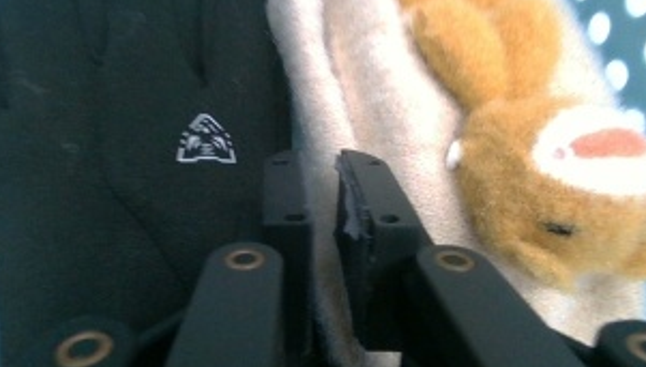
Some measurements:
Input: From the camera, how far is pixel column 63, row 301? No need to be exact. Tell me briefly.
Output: Close to 103mm.
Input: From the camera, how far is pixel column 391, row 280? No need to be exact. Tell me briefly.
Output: Close to 82mm.
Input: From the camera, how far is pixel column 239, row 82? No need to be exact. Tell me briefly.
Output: Close to 123mm.
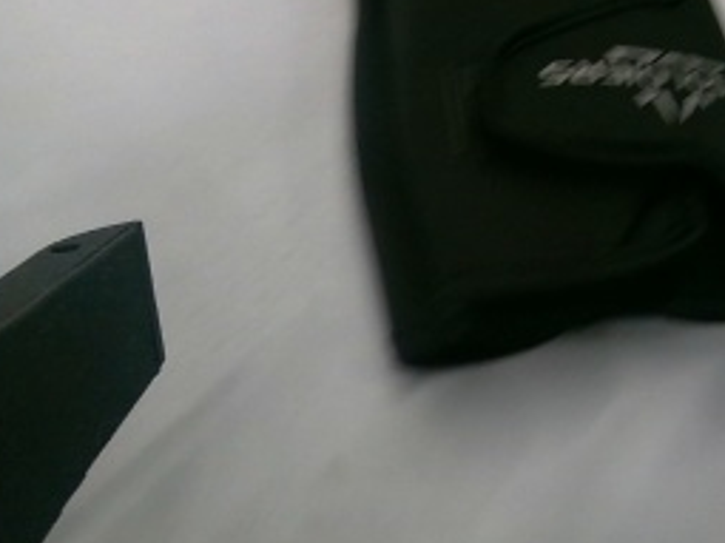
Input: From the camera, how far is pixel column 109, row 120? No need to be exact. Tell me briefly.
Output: Close to 154mm.
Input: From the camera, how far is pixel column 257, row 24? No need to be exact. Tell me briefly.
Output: Close to 170mm.
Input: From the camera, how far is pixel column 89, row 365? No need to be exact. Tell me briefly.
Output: Close to 73mm.
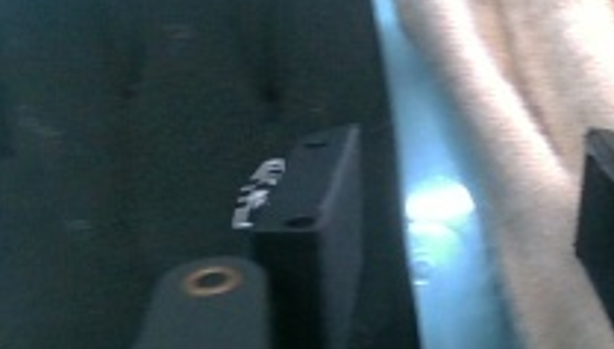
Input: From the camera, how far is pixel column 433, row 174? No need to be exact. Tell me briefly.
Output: Close to 146mm.
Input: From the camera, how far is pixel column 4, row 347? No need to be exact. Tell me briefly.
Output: Close to 127mm.
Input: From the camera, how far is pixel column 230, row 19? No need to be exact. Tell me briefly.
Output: Close to 129mm.
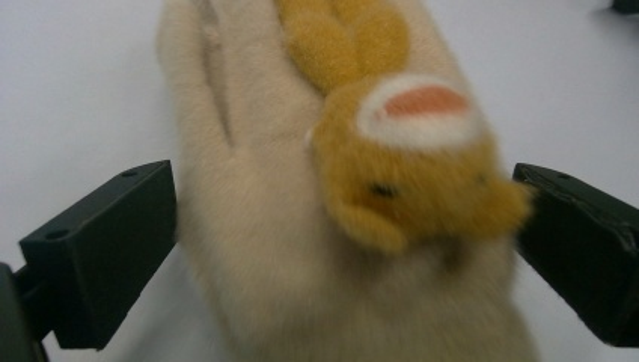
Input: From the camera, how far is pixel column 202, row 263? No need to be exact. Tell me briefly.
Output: Close to 91mm.
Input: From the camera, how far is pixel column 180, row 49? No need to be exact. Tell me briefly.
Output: Close to 111mm.
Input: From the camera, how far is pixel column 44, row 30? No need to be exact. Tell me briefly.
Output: Close to 127mm.
